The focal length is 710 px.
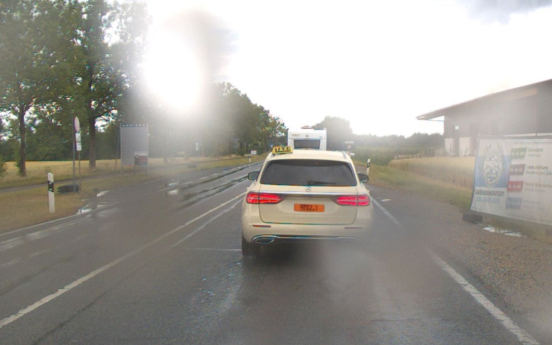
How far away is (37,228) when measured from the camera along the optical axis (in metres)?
15.2

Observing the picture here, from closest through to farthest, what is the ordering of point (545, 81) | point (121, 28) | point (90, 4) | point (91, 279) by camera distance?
point (91, 279)
point (90, 4)
point (121, 28)
point (545, 81)

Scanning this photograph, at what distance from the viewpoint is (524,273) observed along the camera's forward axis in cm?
918

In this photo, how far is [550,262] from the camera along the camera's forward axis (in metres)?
10.4

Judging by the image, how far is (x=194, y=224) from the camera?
14.7 meters

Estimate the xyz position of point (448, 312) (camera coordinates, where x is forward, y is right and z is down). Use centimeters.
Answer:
(666, 163, 127)

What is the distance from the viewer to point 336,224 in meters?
8.95

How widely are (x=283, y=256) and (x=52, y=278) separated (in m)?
2.75

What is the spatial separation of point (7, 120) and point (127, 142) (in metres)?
7.96

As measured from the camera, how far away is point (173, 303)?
7079 mm

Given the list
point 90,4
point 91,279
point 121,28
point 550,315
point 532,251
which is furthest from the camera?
point 121,28

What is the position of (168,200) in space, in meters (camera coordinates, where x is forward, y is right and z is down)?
(22.06, -3.27, 0.82)

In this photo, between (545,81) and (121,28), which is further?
(545,81)

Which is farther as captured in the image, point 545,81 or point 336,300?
point 545,81

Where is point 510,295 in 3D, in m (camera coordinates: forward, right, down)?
(7.70, 2.58, 1.30)

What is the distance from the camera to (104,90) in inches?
2093

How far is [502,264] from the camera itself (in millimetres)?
9786

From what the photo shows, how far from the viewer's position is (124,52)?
56.1 meters

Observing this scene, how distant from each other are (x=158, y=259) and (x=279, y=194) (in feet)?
6.55

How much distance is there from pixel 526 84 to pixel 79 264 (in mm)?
70699

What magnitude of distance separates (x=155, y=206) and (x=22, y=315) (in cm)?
1345

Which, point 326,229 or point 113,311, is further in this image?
point 326,229

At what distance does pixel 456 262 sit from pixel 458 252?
133 centimetres
